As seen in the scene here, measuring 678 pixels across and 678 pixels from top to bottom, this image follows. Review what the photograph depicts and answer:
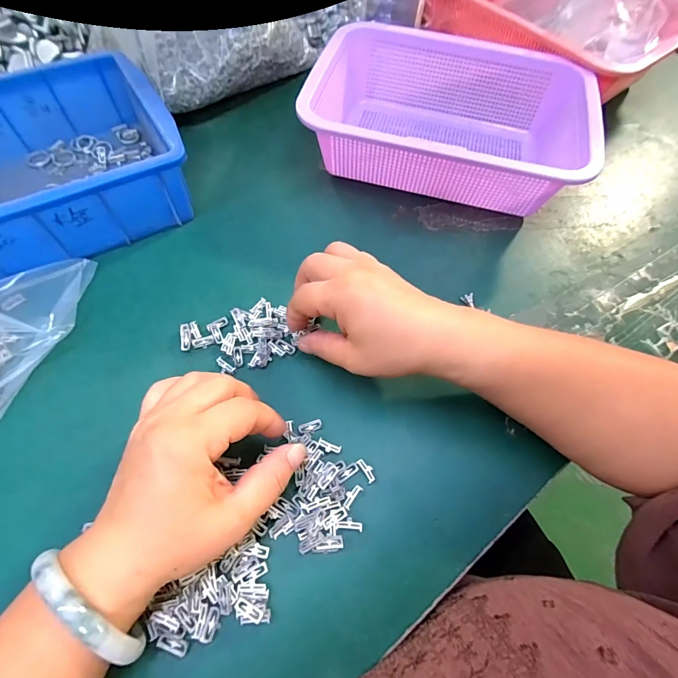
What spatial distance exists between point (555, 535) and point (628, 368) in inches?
13.07

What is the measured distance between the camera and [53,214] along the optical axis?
290 millimetres

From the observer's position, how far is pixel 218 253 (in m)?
0.343

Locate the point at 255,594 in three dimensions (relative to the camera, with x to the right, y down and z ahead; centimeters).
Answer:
(-4.8, 14.6, 21.7)

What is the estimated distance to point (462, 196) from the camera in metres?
0.377

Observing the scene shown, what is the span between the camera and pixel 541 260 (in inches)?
14.03

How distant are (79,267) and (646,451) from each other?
0.424 metres

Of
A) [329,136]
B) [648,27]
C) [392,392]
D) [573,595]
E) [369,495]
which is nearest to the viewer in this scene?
[573,595]

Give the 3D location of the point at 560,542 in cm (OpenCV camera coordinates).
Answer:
(26.8, 24.7, 46.1)

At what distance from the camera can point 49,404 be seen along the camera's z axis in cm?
27.1

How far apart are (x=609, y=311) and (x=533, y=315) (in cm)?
6.8

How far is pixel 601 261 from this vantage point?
357mm

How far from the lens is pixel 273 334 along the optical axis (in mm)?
300

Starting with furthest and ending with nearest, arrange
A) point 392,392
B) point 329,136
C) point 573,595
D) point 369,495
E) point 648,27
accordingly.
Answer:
point 648,27 > point 329,136 > point 392,392 > point 369,495 > point 573,595

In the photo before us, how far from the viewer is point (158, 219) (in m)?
0.340

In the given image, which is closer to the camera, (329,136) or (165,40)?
(329,136)

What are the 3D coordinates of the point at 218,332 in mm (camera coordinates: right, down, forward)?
(-95, -5, 299)

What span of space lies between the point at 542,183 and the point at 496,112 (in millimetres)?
163

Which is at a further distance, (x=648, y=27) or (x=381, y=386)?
(x=648, y=27)

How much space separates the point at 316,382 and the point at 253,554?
0.389ft

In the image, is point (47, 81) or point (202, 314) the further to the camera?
point (47, 81)

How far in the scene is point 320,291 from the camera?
0.239 metres

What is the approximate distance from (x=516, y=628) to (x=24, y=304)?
405 millimetres
